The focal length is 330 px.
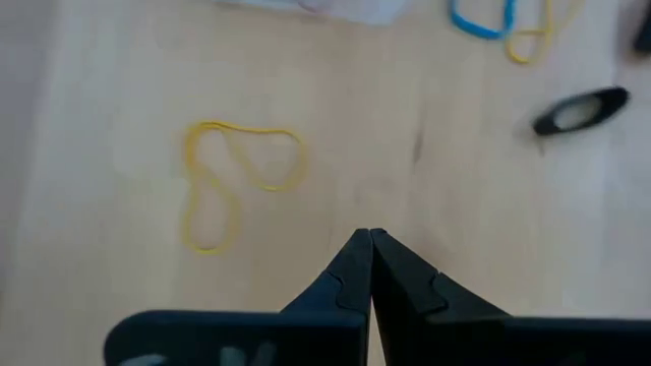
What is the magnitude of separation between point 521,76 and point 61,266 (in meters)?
0.319

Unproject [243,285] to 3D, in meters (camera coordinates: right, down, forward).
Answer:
(-0.052, 0.060, 0.202)

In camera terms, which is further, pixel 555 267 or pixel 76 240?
pixel 555 267

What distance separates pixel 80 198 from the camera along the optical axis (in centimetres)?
19.7

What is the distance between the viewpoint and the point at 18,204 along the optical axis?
19.3 centimetres

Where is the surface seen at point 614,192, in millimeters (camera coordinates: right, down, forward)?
(201, 4, 228)

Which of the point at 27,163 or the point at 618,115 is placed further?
the point at 618,115

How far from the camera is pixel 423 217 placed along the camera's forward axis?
0.215 meters

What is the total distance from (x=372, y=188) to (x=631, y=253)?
0.617 feet

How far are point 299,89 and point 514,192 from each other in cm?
15.9

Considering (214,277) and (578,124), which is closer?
(214,277)

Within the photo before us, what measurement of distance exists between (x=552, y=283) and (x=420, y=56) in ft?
0.581

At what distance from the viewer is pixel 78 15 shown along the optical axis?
203 millimetres

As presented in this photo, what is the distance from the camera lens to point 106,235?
197mm

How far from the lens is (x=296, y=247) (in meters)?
0.207

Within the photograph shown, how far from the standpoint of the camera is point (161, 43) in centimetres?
20.6

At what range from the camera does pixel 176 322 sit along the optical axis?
35 mm

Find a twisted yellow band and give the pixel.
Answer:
(191, 153)
